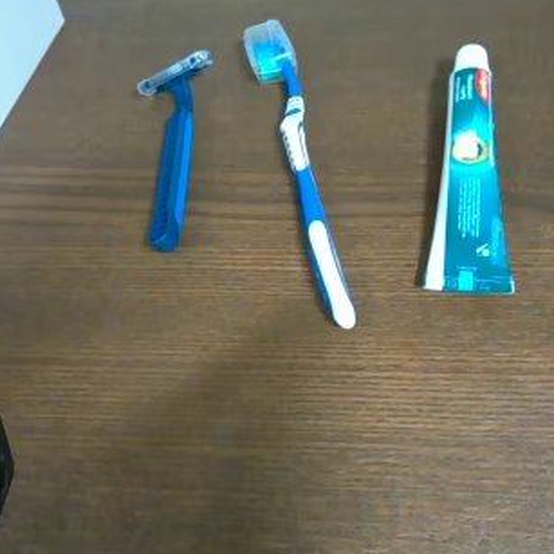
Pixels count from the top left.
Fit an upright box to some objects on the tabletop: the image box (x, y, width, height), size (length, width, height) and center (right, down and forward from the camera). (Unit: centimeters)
1. teal toothpaste tube: [424, 45, 90, 249]; [13.2, 3.4, 2.4]; [9.1, -5.4, 26.8] cm
2. blue razor: [244, 20, 111, 308]; [18.5, 2.4, 1.7]; [1.2, -6.1, 28.3] cm

